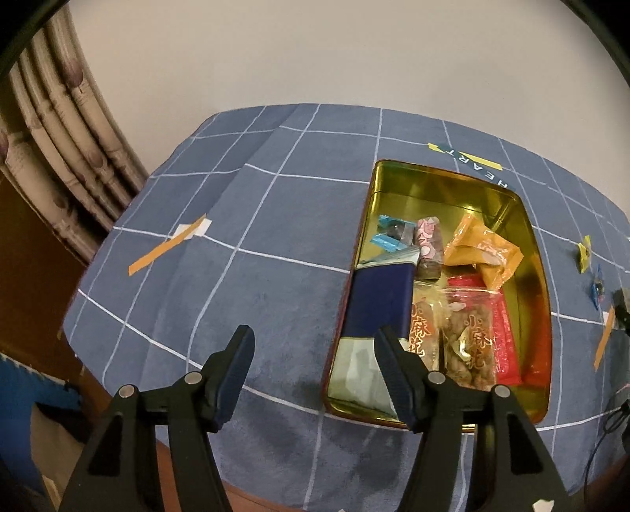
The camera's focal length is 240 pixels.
Query: So which is further, the spot at pixel (299, 266) or the spot at pixel (176, 191)?
Result: The spot at pixel (176, 191)
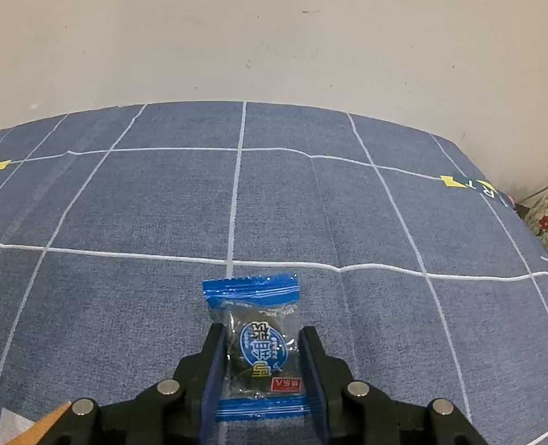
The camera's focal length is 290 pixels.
Query: So which is further, the spot at pixel (99, 121) or the spot at pixel (230, 426)?
Result: The spot at pixel (99, 121)
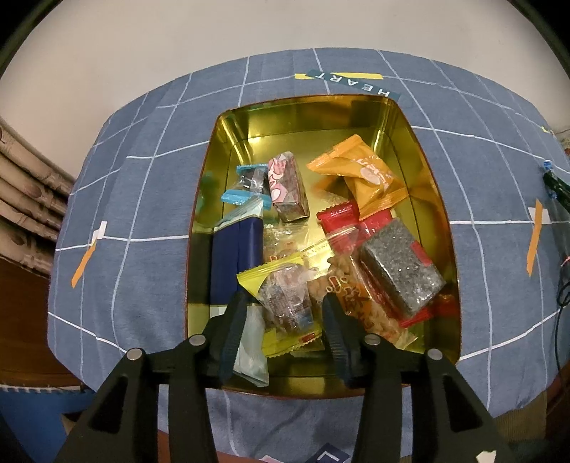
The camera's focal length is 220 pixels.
Query: So which is further, the spot at pixel (469, 233) or the spot at pixel (172, 130)?
Result: The spot at pixel (172, 130)
